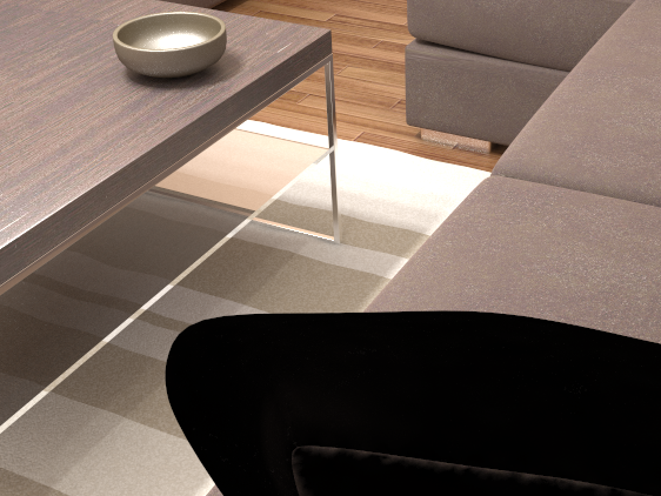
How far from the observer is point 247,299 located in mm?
2396

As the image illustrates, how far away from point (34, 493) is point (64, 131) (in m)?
0.65

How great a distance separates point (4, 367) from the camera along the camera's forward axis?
181 centimetres

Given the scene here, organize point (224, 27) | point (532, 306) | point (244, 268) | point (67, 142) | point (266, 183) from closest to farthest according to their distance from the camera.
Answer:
1. point (532, 306)
2. point (67, 142)
3. point (224, 27)
4. point (266, 183)
5. point (244, 268)

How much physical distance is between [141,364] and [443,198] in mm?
941

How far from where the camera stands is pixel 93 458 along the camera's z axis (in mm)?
1989

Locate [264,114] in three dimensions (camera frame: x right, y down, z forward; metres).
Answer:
(-0.20, -0.41, 3.24)

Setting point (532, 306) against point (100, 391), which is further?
point (100, 391)

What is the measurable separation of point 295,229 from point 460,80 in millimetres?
646

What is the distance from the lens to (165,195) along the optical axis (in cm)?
228

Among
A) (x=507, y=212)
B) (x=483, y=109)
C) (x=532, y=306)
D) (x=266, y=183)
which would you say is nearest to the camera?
(x=532, y=306)

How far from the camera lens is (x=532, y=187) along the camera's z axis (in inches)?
65.6

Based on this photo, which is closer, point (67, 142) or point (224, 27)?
point (67, 142)

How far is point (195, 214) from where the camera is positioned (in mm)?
2206

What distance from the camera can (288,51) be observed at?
218 cm

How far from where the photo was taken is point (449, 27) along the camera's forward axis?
9.09 ft

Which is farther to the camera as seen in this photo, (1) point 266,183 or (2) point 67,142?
(1) point 266,183

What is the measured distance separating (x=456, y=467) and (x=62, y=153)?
1.00 meters

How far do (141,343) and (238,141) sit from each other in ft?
1.74

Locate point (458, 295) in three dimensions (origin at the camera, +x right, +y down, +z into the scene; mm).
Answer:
(173, 64, 1406)

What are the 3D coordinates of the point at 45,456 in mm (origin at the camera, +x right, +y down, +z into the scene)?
(-523, 384, 2002)

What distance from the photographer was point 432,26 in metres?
2.80

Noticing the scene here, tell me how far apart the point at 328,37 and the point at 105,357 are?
0.83 metres
